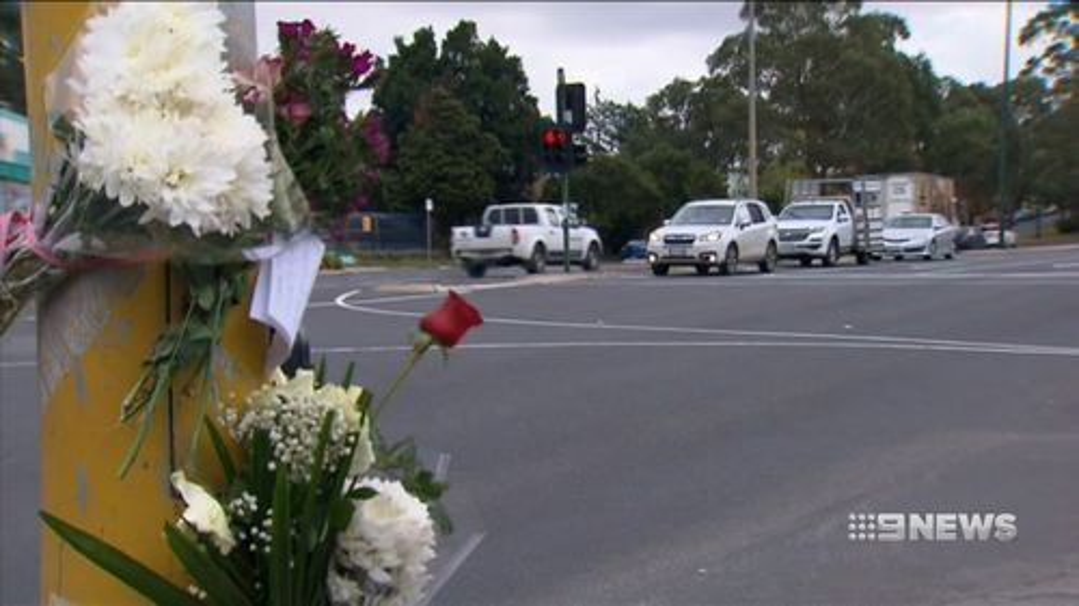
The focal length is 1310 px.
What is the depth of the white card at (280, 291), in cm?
206.4
